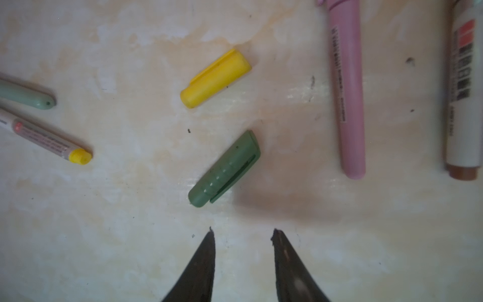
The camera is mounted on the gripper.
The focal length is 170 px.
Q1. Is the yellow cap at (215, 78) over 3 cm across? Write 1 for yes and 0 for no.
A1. 0

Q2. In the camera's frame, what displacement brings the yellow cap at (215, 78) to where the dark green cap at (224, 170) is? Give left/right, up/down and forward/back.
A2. right: 0 cm; down: 5 cm; forward: 1 cm

